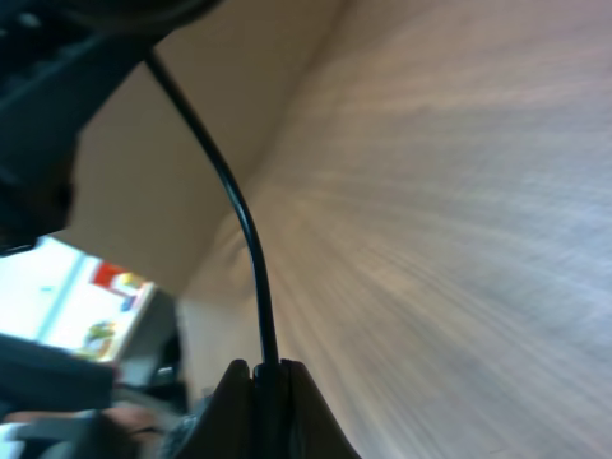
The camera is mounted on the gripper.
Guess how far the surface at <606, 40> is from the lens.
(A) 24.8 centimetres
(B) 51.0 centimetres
A

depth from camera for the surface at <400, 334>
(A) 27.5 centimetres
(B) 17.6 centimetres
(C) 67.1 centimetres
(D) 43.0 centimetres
A

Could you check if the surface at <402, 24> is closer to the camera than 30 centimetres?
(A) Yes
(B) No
B

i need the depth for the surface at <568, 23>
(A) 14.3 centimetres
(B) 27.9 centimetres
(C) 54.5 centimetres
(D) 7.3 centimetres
B

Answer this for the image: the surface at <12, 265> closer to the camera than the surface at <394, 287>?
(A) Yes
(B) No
B

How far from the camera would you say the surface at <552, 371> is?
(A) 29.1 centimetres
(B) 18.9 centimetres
B

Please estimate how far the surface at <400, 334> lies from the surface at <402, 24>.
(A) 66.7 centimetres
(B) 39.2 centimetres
B

